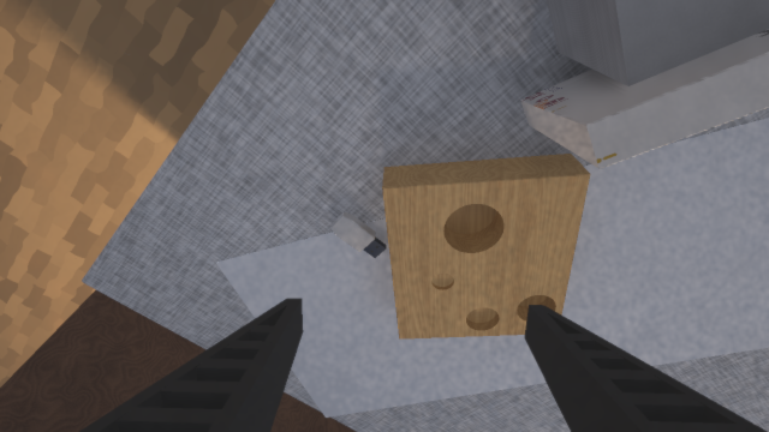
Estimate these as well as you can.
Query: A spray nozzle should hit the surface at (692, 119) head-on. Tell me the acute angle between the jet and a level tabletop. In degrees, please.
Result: 78
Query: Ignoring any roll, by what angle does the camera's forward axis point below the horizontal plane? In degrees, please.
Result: 58
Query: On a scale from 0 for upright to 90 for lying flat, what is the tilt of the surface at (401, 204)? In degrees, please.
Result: 90
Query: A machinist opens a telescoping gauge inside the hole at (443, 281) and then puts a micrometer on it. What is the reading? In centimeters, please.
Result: 1.5
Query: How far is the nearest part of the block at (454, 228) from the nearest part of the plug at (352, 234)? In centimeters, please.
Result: 0.4
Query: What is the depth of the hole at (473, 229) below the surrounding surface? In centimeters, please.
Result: 2.1
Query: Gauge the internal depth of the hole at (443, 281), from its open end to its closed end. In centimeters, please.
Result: 0.3
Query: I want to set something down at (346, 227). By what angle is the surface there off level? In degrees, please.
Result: 3
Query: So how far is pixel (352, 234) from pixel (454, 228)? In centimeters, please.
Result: 6.8
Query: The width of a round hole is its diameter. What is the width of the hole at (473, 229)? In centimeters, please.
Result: 3.5
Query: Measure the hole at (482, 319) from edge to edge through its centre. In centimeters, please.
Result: 2.3
